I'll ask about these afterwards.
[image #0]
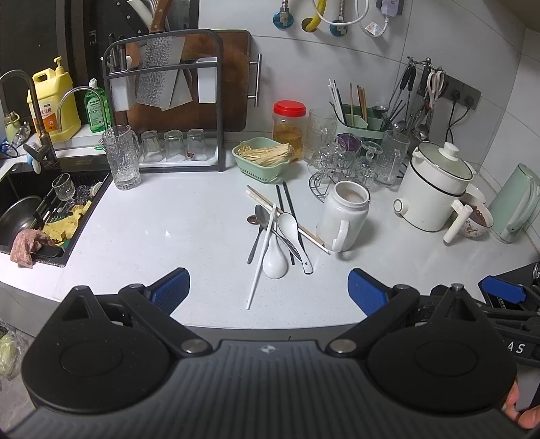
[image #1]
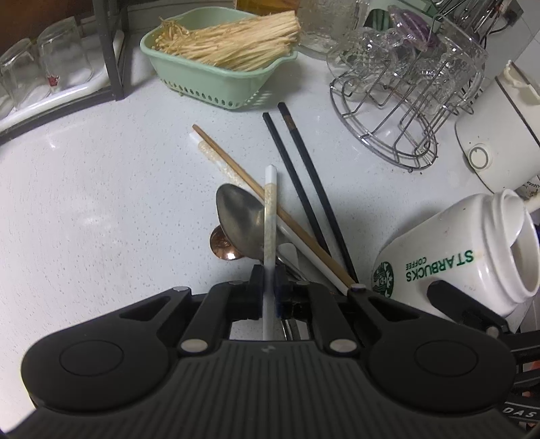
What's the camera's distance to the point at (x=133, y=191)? Approximately 0.186 m
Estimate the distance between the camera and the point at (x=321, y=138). Approximately 0.250 m
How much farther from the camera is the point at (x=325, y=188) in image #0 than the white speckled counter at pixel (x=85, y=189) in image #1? 0.492 m
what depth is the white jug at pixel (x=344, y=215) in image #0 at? Approximately 0.446 m
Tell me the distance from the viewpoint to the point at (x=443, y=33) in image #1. Approximately 0.261 m
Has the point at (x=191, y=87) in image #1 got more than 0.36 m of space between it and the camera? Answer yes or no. No
